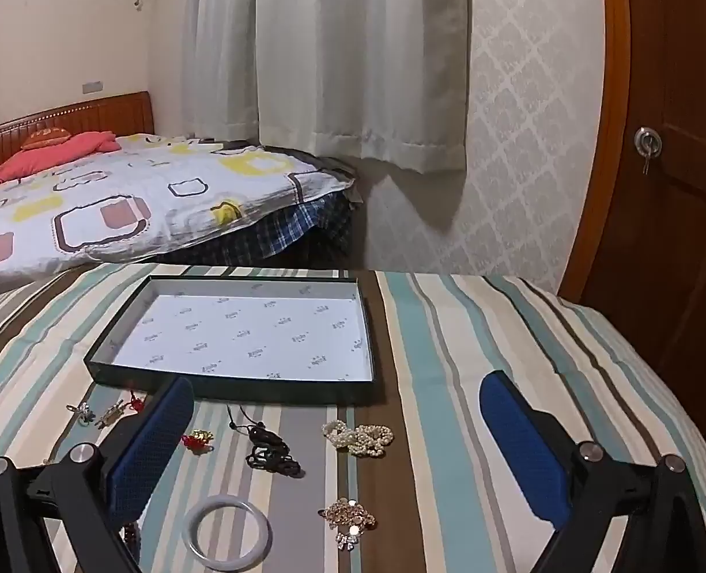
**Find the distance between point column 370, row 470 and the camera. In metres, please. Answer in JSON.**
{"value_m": 0.26}

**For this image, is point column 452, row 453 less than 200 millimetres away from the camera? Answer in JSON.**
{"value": false}

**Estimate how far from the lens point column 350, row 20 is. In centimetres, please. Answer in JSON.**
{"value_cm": 80}

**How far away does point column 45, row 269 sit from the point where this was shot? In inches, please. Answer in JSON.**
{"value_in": 16}

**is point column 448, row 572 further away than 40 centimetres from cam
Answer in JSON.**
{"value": false}

